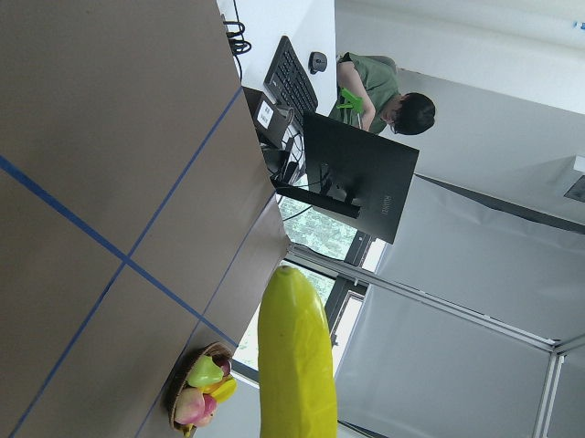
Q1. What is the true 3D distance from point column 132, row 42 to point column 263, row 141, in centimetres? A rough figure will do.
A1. approximately 64 centimetres

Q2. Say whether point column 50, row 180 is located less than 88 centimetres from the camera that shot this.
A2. yes

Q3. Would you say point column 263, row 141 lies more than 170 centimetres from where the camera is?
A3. no

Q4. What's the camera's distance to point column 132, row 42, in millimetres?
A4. approximately 545 millimetres

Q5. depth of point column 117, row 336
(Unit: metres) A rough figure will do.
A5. approximately 0.74 metres

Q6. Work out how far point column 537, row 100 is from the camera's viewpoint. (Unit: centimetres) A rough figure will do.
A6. approximately 210 centimetres

